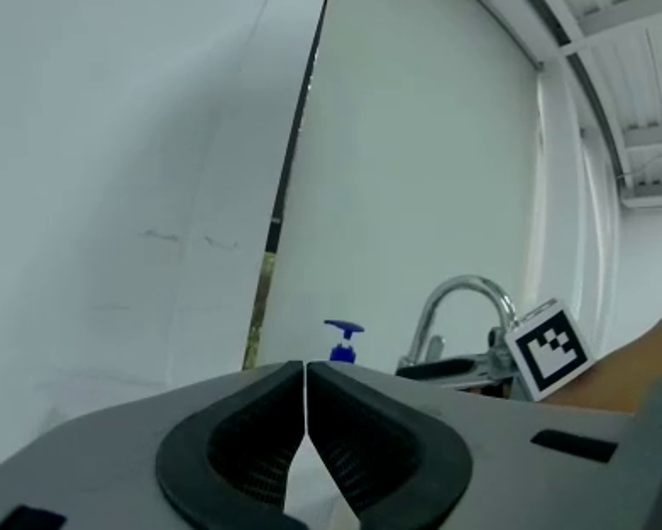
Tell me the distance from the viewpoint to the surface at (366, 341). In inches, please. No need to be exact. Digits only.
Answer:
24
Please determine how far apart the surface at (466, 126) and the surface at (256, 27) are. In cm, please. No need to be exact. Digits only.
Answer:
75
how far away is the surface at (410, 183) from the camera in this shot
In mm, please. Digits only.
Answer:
633
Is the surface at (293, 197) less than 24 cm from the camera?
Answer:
No.
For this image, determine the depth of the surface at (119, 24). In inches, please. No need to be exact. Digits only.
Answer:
7
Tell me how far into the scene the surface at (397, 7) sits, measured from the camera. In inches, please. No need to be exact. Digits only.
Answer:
24
